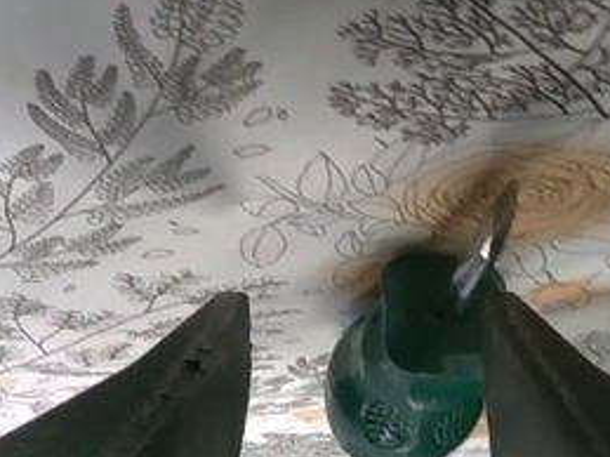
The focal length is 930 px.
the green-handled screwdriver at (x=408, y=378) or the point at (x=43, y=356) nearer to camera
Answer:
That would be the green-handled screwdriver at (x=408, y=378).
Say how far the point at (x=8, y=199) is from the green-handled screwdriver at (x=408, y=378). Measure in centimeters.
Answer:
About 8 cm.
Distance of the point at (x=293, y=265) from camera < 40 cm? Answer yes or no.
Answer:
Yes
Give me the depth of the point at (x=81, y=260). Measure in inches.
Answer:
7 in.
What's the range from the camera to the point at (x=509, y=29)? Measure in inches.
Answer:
4 in or so.
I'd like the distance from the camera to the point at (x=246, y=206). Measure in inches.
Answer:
Close to 6 in.
